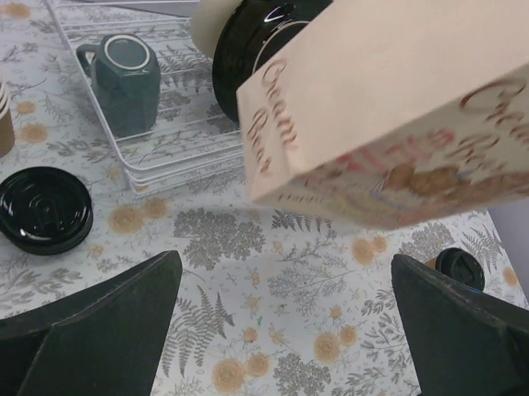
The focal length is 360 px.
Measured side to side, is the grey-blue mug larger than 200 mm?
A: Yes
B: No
B
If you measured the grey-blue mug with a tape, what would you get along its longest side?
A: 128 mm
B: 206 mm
A
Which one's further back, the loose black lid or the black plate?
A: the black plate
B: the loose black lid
A
